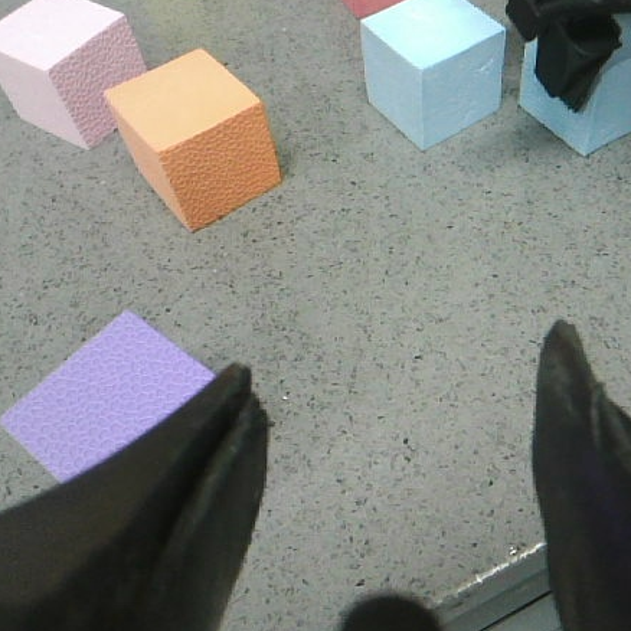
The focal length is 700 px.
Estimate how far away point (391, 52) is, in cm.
39.2
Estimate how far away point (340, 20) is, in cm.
50.8
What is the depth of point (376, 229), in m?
0.38
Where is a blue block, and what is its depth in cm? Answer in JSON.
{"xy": [432, 46], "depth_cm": 38.8}
